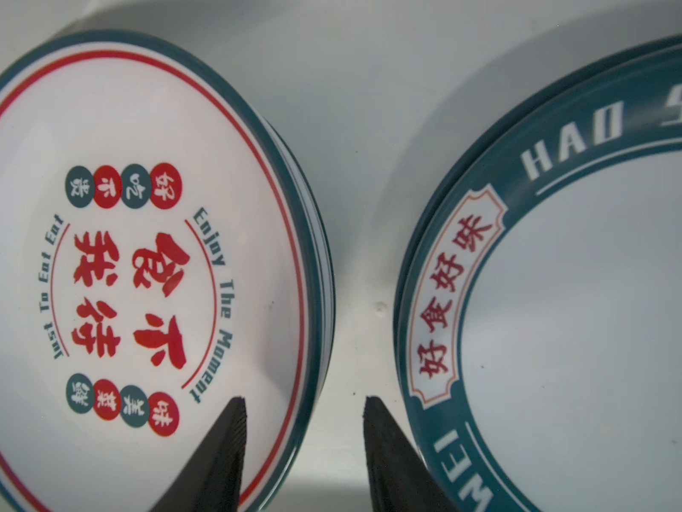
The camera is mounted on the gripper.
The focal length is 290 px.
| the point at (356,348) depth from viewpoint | 139 millimeters |
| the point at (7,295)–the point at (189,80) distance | 149 millimeters |
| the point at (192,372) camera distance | 121 millimeters |
